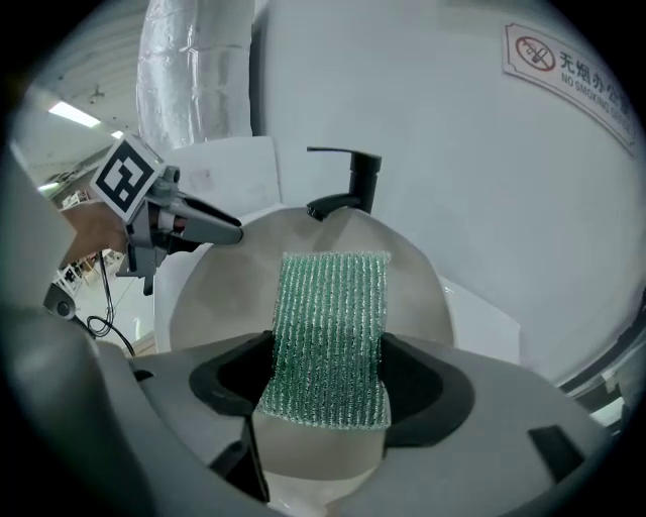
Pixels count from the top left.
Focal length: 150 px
Question: Point to the scrubber.
Answer: column 333, row 323

Question: Report the depth value at the spot at column 354, row 300.
Answer: ~90 millimeters

Question: I want to know how far the spot at column 275, row 125 is from the spot at column 306, row 218.
Answer: ~421 millimeters

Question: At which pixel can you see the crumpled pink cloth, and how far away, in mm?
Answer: not in frame

